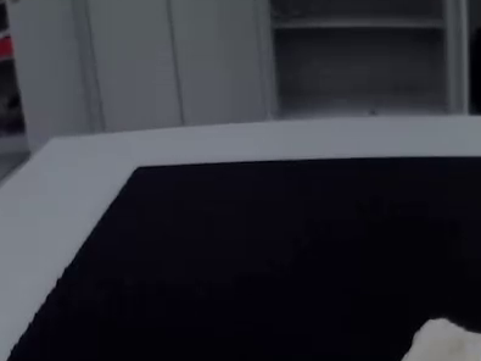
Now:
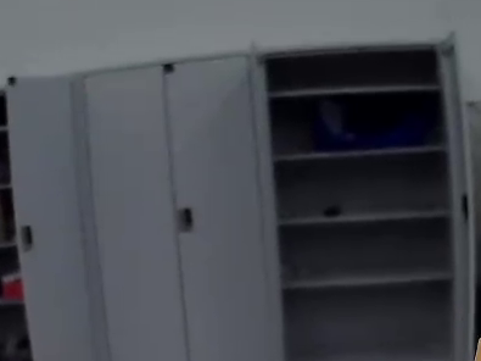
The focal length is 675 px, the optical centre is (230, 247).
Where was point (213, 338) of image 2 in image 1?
[204, 77]
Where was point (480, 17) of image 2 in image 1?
out of view
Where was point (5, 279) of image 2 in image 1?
out of view
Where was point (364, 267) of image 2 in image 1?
[356, 11]
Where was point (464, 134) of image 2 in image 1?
out of view
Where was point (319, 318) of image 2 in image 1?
[311, 59]
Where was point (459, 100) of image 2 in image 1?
out of view
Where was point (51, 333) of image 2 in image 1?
[41, 82]
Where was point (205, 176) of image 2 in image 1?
out of view
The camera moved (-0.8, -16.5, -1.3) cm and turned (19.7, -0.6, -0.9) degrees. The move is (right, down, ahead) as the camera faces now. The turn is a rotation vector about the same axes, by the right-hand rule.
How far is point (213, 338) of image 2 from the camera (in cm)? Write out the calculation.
Match in image 1: (204, 77)
Lens distortion: too large to triangulate
Depth by eye ≈ 358.6 cm
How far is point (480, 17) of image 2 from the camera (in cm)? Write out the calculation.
Match in image 1: out of view, so can't triangulate
Depth by eye ≈ 346.5 cm
